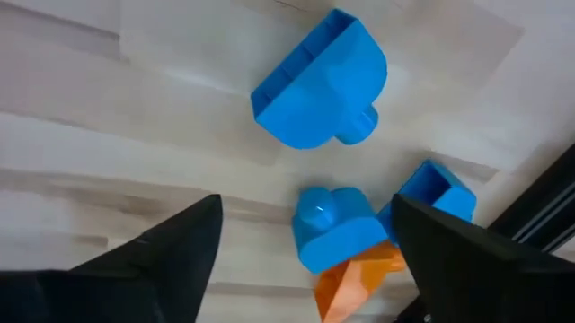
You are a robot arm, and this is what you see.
Which way should the camera pan to push the hollow blue block at x=432, y=187 further from the centre of the view, right or left?
1. left
2. right
1
Suppose the gripper picks items starting from the bottom of the frame and working up. Which of the hollow blue block at x=432, y=187 or the orange block at x=348, y=283 does it pick second?
1. the hollow blue block
2. the orange block
1
